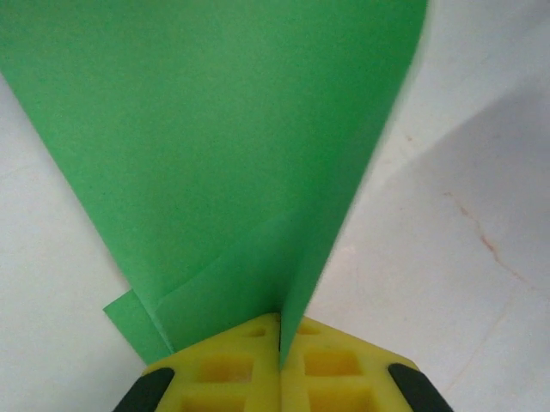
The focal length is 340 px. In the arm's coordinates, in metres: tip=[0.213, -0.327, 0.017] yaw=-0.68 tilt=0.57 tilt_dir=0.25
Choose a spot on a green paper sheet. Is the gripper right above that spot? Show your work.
Green paper sheet: pixel (210, 129)
Where the gripper would land: (278, 328)
Gap right in the image ~ -0.019 m
Gap up in the image ~ 0.054 m
Image right, in the arm's axes = (cos(yaw), sin(yaw)) = (cos(-0.68), sin(-0.68)) = (0.778, -0.629)
Image up, in the arm's axes = (-sin(yaw), cos(yaw)) = (0.629, 0.778)
Move = gap right * image right + gap up * image up = -0.019 * (0.778, -0.629) + 0.054 * (0.629, 0.778) = (0.019, 0.054) m
Goal = tip + move = (0.213, -0.327) + (0.019, 0.054) = (0.232, -0.273) m
Length of the move = sqrt(0.019**2 + 0.054**2) = 0.057 m
Lined up (within 0.02 m)? 0.057 >= 0.02, so no
